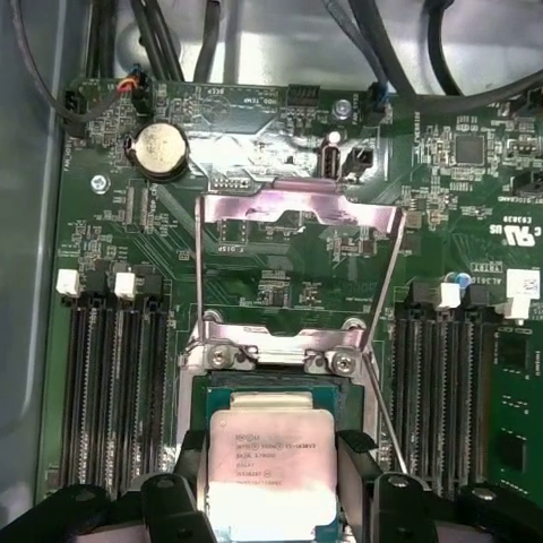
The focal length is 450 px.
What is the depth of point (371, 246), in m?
0.176
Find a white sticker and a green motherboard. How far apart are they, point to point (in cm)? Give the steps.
White sticker: at (523, 282), depth ≈ 17.5 cm
Green motherboard: at (498, 189), depth ≈ 17.8 cm
Offset across the image ≈ 3.8 cm
Depth offset = 17.8 - 17.5 = 0.3 cm
Total distance = √(offset across the image² + depth offset²) = √(3.8² + 0.3²) = 3.8 cm
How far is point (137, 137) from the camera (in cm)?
17.4
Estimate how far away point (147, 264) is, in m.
0.176
